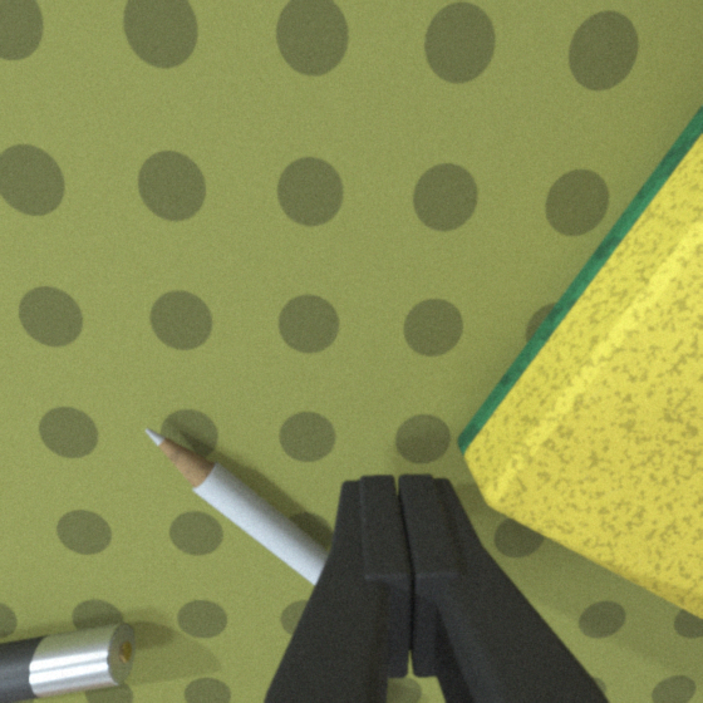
The pen at (246,509) lies at roughly 115 mm from the camera.
The battery at (65,662) lies at roughly 122 mm from the camera.
The spot at (205,25) lies at roughly 92 mm from the camera.
The spot at (48,391) lies at roughly 113 mm from the camera.
The spot at (457,350) lies at roughly 113 mm from the camera.
